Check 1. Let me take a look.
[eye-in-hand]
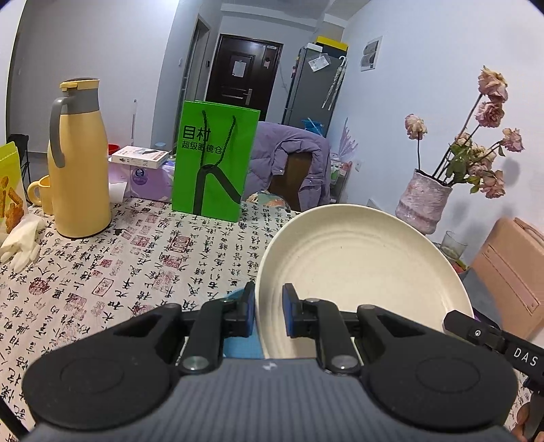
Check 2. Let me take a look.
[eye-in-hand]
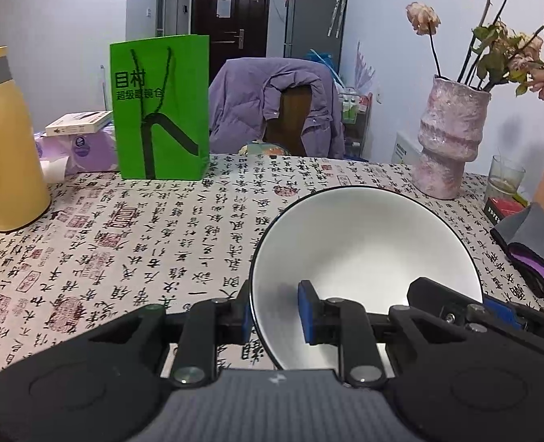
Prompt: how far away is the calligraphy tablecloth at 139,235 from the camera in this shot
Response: 0.418 m

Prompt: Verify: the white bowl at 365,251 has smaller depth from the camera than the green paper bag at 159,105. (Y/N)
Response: Y

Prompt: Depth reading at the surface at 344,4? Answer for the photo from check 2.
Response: 2.356 m

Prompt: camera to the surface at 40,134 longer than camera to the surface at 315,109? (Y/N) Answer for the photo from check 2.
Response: N

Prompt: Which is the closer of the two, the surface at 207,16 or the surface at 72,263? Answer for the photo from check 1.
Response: the surface at 72,263

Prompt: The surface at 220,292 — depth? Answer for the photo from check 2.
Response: 0.343 m

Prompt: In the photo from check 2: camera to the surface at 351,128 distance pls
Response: 2.055 m

